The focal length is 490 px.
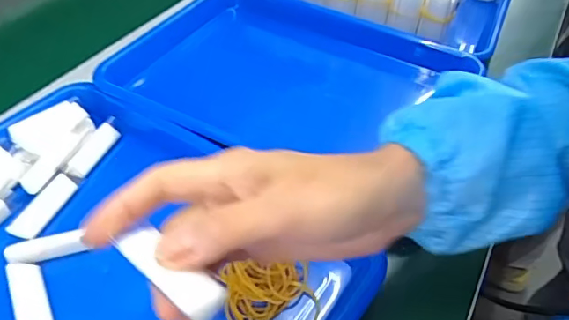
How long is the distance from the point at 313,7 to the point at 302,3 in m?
0.013

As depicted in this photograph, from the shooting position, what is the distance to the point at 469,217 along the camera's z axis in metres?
0.266

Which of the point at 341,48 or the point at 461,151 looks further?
the point at 341,48

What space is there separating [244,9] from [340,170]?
0.403 metres

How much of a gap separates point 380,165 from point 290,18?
0.364 metres

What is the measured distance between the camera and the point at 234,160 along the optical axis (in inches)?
9.77

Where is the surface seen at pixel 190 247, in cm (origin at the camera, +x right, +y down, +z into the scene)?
(-4.2, 3.9, 22.4)

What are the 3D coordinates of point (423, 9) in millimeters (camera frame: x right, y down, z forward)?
(151, -164, 531)

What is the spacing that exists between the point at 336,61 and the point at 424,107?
318 mm

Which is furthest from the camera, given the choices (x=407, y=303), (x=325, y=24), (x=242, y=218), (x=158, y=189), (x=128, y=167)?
(x=325, y=24)

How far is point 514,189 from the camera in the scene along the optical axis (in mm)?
280

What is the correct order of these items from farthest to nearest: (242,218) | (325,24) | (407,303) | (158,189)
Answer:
(325,24)
(407,303)
(158,189)
(242,218)

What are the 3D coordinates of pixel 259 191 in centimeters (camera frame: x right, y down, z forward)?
(-1.2, 1.6, 24.4)

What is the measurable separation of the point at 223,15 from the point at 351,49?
0.157 m

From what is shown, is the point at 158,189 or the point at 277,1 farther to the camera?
the point at 277,1

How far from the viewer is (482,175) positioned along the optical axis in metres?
0.255

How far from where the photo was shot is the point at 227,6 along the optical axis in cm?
58.5

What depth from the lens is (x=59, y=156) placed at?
39.9cm

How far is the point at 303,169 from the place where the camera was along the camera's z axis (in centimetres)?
24.2

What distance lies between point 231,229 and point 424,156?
10.8 cm

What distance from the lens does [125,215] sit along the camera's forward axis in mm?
252

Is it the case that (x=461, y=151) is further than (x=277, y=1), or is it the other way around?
(x=277, y=1)

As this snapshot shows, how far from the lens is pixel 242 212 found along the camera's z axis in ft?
0.734
